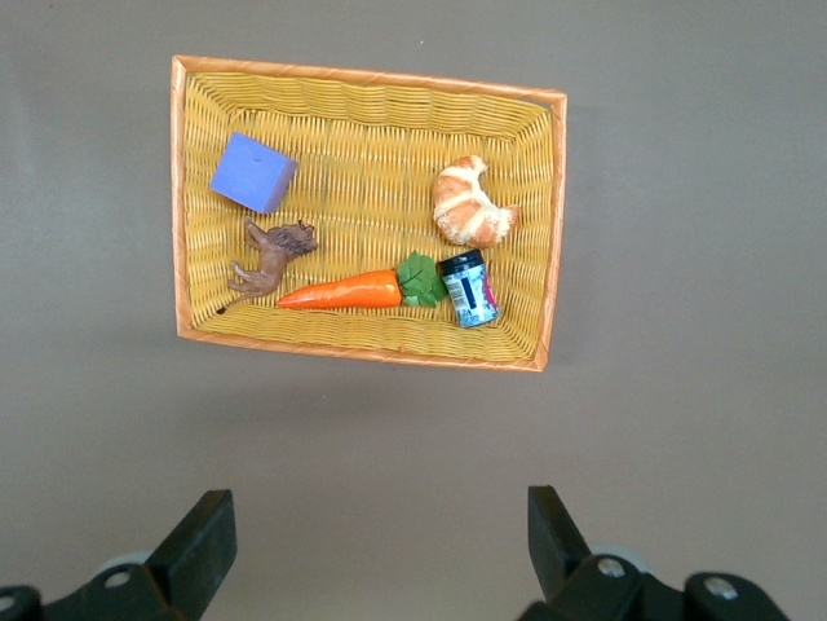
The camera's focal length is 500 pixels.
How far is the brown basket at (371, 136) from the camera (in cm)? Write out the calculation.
Actual span ≈ 39.2 cm
Edges: (174, 199), (561, 232)
Apparent span = √((561 - 174)² + (232 - 199)²) = 388 px
Distance = focal length · actual span / apparent span = 500 · 39.2 / 388 = 50.5 cm
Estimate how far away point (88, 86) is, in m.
0.553
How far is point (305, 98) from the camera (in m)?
0.517
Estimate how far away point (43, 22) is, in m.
0.546
